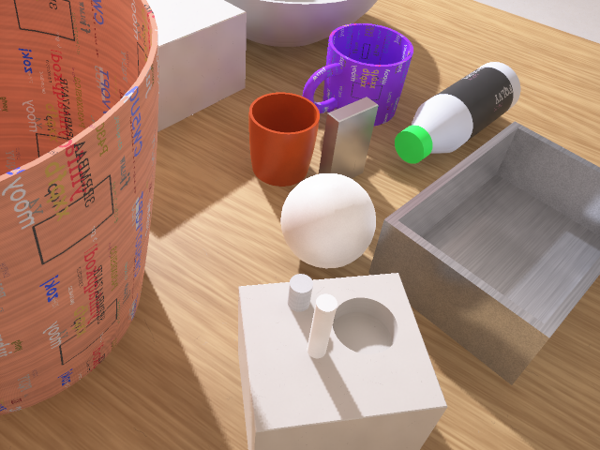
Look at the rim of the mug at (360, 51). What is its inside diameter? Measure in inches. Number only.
2.8
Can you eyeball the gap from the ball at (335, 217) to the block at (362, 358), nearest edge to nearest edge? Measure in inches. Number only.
1.7
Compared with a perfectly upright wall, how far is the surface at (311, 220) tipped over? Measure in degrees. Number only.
40
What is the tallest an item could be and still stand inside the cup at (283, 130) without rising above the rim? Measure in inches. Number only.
2.1
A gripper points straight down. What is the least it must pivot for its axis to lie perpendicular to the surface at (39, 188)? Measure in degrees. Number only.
86
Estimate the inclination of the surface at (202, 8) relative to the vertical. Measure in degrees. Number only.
90
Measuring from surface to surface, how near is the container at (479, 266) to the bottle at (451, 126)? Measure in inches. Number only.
1.2
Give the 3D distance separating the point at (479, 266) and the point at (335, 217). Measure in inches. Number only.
5.0
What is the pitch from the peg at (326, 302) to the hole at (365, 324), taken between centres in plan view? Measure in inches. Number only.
1.2
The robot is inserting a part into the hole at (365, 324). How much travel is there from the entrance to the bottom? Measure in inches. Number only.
0.6
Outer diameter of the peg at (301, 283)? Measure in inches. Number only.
0.5
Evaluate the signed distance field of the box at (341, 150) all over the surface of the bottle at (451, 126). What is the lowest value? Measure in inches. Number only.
1.2
